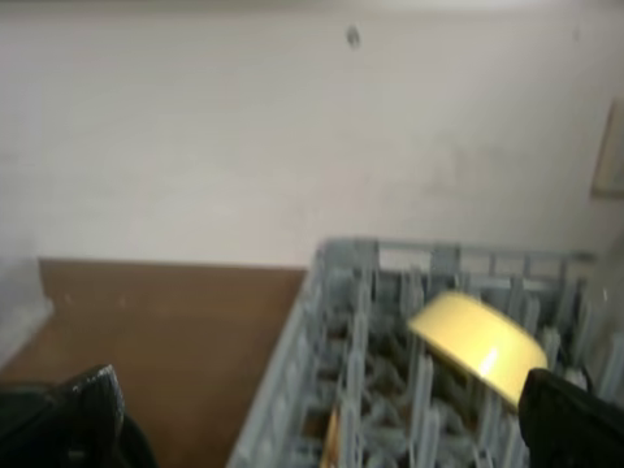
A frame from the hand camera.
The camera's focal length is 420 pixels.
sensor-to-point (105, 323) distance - 55 cm
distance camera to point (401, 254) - 55 cm
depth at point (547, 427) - 8 cm
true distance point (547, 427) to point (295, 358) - 29 cm
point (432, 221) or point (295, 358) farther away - point (432, 221)
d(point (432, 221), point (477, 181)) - 9 cm
